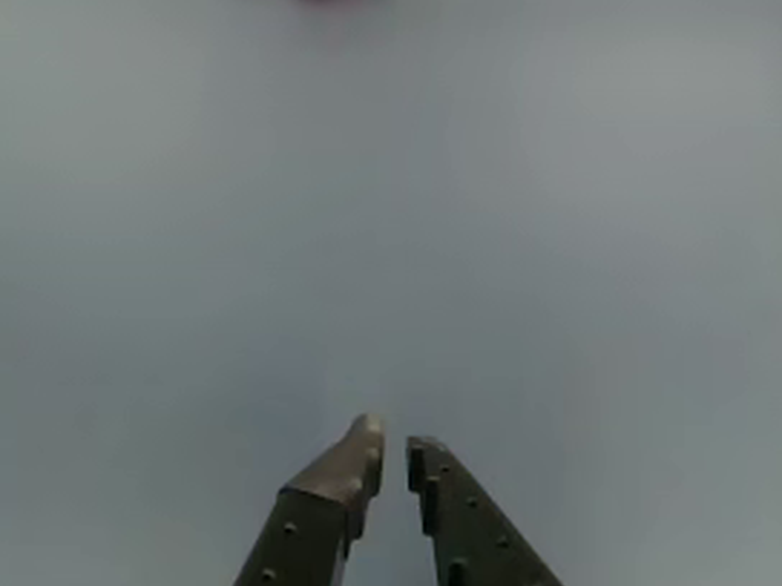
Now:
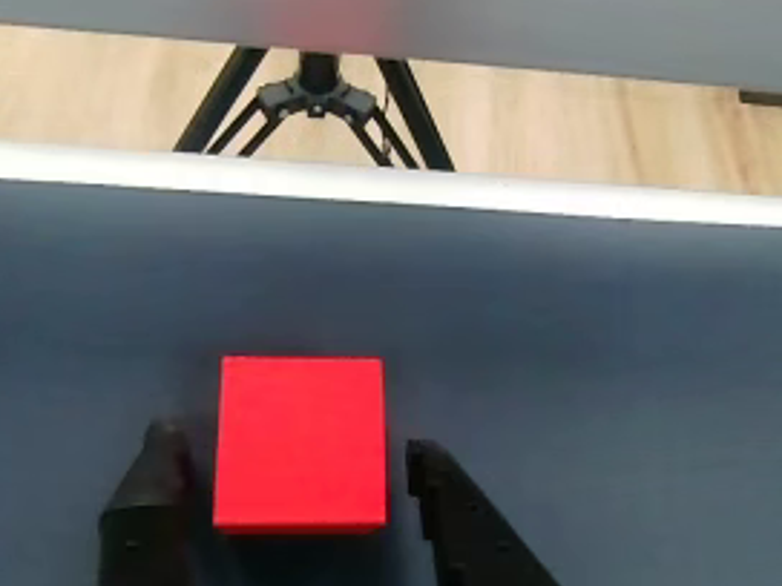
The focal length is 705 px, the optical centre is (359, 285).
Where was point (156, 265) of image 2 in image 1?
out of view
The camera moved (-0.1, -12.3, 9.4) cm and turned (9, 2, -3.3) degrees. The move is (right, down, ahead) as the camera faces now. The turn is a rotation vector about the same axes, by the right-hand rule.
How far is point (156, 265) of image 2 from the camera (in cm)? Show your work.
Match in image 1: out of view, so can't triangulate
Estimated depth ~ 18.0 cm
